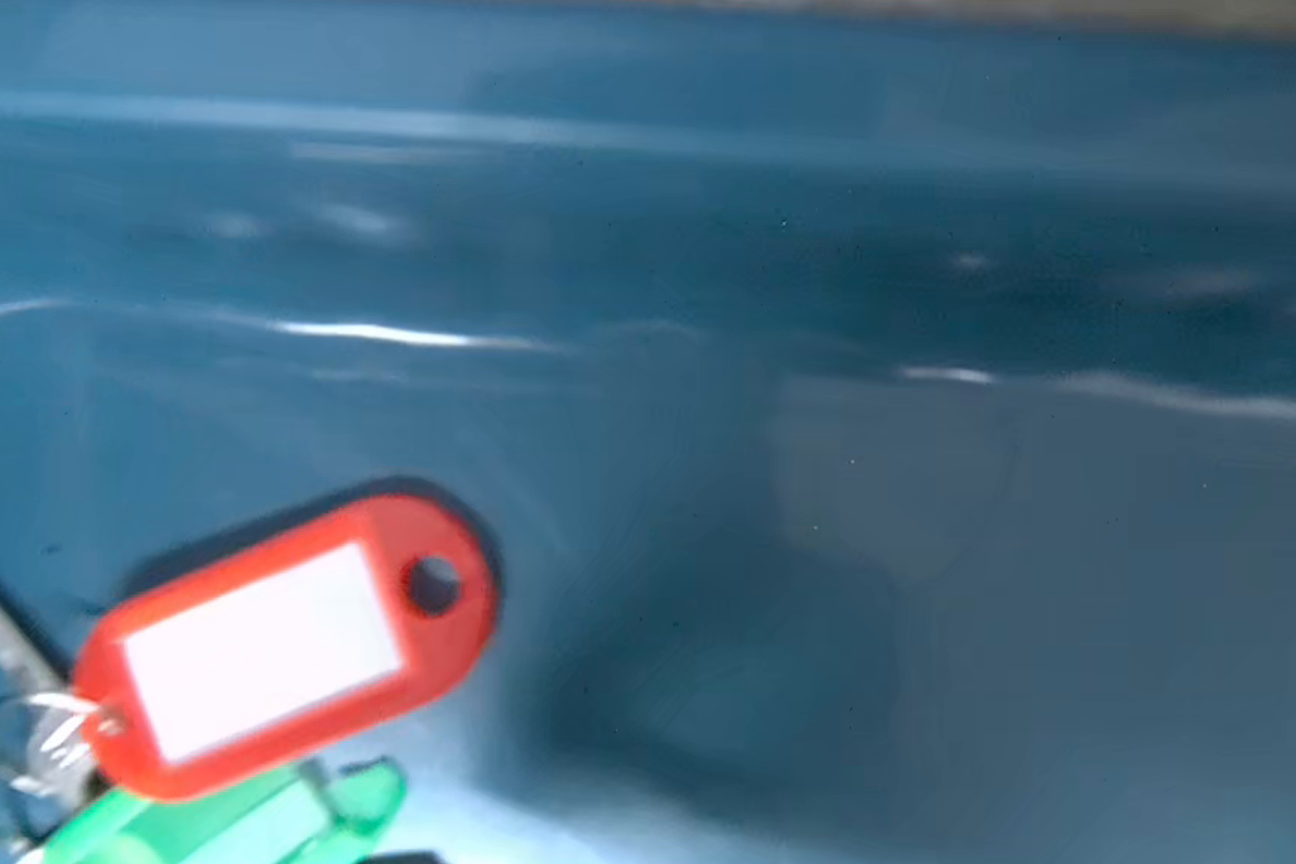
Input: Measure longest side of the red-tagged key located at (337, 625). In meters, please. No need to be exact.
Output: It's 0.05 m long.
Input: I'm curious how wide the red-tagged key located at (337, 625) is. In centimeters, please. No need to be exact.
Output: My estimate is 2 cm.
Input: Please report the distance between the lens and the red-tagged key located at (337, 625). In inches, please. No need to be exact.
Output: Depth: 4 in.
